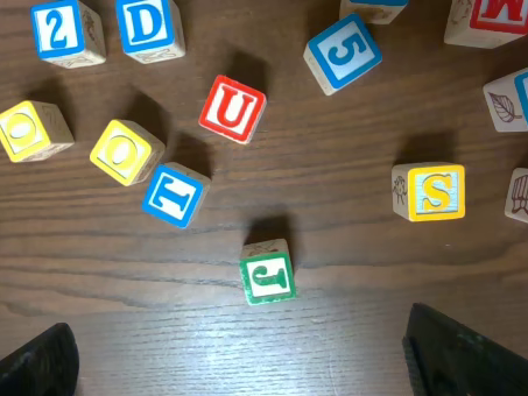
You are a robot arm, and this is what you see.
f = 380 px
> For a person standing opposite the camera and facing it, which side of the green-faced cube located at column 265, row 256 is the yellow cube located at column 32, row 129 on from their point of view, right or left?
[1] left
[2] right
[2]
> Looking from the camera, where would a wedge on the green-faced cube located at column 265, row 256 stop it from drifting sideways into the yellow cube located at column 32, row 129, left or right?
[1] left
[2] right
[1]
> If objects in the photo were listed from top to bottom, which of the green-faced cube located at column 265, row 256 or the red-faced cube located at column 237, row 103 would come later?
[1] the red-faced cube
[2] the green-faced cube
[2]
